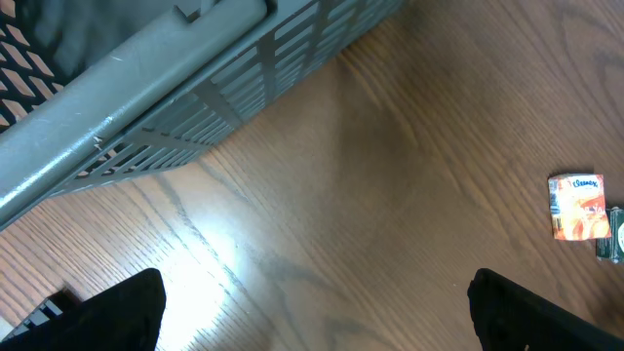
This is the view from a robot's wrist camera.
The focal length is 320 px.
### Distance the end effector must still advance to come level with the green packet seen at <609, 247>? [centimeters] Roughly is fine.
23

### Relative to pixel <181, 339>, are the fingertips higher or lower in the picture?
higher

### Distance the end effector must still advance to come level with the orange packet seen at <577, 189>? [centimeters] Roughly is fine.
24

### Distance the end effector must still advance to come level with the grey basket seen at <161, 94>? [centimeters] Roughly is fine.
5

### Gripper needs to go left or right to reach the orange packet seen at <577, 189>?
right

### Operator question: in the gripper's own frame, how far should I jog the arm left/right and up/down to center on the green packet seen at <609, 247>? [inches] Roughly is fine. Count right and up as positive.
(14, -7)

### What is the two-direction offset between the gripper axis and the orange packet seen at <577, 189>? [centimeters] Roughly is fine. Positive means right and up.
(30, -10)

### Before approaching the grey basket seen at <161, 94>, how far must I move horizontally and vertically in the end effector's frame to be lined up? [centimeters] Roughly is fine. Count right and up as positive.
(-5, 5)

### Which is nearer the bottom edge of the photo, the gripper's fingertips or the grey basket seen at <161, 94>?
the gripper's fingertips

